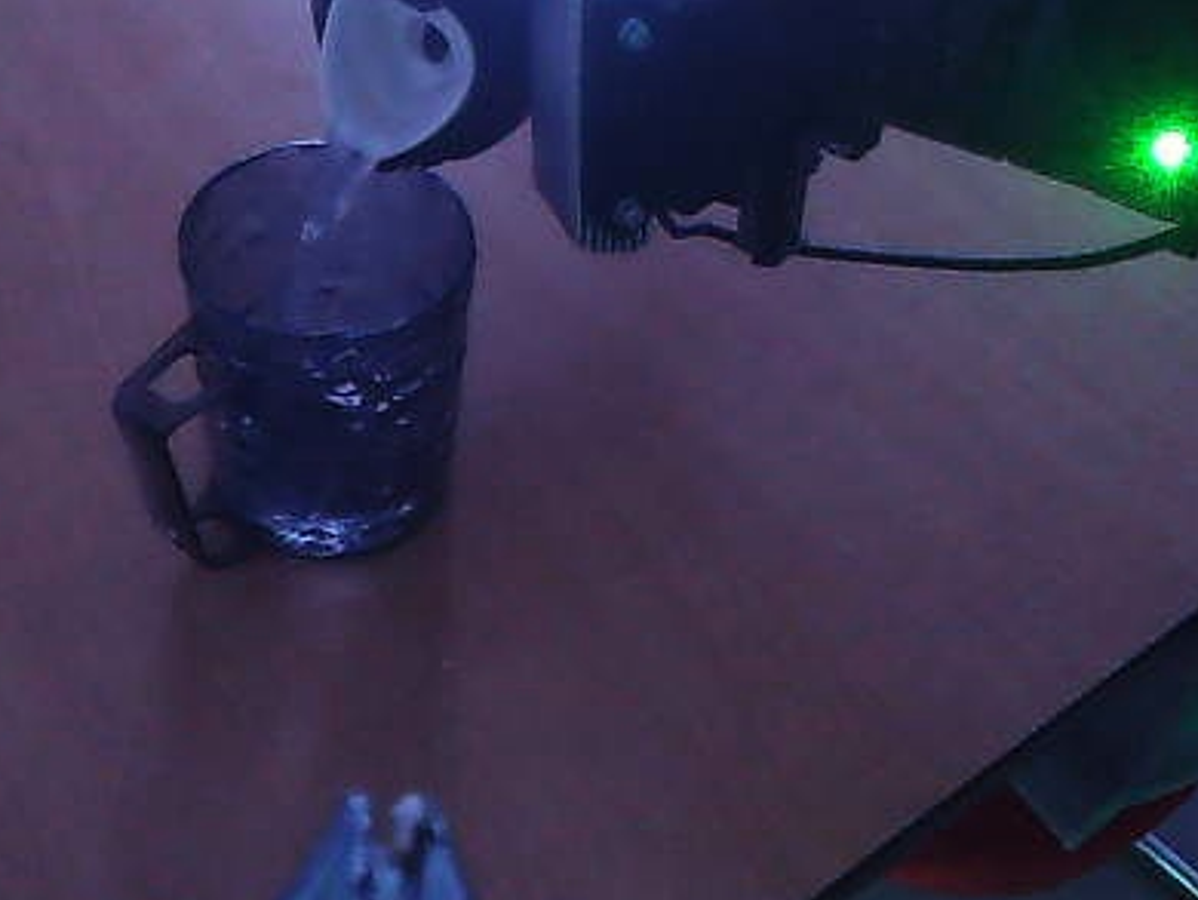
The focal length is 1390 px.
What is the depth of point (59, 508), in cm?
41.8
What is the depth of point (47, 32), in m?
0.589
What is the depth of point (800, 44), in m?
0.324
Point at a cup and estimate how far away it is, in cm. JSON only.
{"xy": [302, 410], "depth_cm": 35.9}
